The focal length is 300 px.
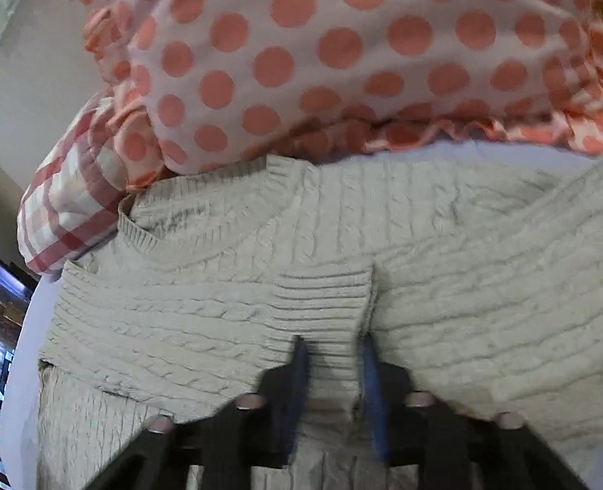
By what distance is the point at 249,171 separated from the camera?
24.6 cm

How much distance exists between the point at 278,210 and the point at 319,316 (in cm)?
9.2

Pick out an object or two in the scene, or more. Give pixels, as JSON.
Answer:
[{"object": "cream cable-knit sweater", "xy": [481, 303]}]

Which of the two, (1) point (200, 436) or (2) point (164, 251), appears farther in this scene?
(2) point (164, 251)

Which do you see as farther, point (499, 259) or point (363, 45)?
point (363, 45)

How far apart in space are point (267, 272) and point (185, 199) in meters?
0.139

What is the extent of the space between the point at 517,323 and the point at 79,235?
1.489ft

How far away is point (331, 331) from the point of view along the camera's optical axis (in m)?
0.132

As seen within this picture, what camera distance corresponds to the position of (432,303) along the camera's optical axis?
4.61 inches

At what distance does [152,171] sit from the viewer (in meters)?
0.268

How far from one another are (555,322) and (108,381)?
277 mm

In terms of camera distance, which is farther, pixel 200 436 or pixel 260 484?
pixel 260 484

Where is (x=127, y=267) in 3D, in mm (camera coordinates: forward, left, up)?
(268, 177, -18)

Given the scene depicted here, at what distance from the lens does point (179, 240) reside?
0.249 m

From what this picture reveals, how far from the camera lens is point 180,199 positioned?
266mm

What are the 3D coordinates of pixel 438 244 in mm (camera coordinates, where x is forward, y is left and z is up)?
(134, -65, 1)

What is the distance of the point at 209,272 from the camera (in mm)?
202

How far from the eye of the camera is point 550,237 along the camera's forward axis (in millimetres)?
103
